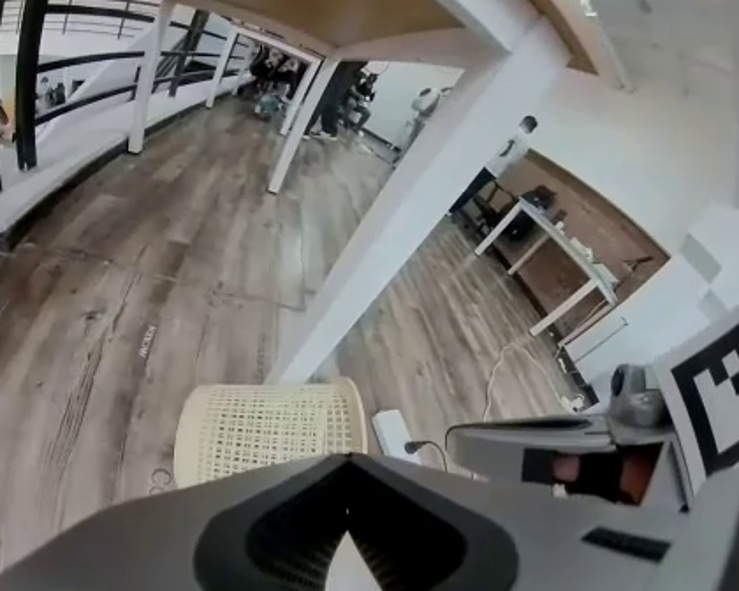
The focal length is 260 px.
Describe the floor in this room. The floor is covered in greyish-brown wood-look planks.
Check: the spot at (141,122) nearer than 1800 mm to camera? yes
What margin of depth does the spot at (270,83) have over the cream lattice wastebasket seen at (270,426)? ~2561 mm
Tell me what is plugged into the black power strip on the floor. The power strip on the floor is white, not black, and a dark plug with a cord is in it.
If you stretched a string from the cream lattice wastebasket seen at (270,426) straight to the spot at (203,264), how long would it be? ~601 mm
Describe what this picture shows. A tilted wide-angle view from a gripper shows a room with white-legged tables, a cream lattice basket, a power strip, a railing on the left and several people in the background.
